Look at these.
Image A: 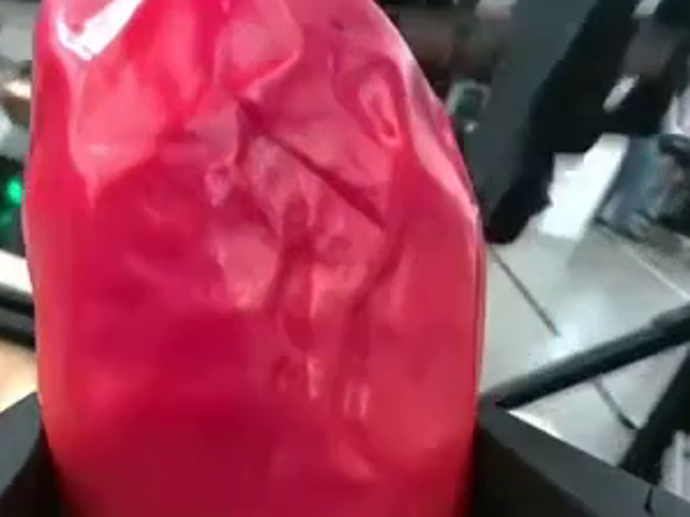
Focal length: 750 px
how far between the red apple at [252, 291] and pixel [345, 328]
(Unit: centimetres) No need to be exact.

1 cm

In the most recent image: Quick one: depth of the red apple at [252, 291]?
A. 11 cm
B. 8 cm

B

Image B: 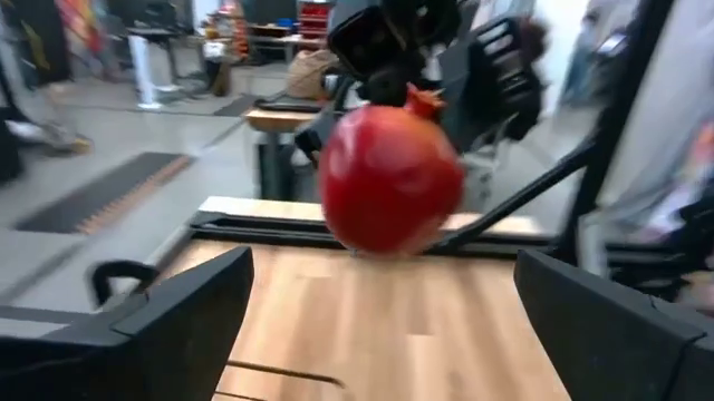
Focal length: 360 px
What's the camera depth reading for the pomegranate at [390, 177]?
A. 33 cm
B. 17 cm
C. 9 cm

B

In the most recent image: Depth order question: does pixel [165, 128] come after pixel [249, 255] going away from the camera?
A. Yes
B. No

A

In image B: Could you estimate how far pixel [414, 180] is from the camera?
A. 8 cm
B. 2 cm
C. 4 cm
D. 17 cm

D

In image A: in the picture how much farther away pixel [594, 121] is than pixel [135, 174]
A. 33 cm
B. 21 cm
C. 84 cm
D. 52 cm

B

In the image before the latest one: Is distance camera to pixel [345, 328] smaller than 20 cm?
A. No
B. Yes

B

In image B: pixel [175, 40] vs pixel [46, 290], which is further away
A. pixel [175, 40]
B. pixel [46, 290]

A

